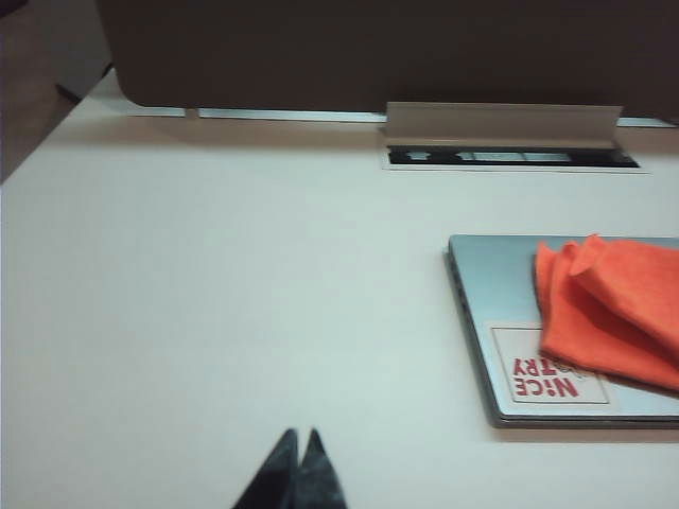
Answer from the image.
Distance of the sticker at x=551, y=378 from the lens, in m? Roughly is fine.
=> Approximately 0.40 meters.
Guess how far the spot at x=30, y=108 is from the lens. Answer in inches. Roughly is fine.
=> 108 inches.
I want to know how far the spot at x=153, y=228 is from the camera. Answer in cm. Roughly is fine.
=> 57 centimeters.
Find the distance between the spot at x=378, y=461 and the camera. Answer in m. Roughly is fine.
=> 0.36 meters.
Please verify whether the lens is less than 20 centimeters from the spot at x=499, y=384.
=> No
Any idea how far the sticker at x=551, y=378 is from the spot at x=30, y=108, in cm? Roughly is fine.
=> I'd say 320 centimeters.
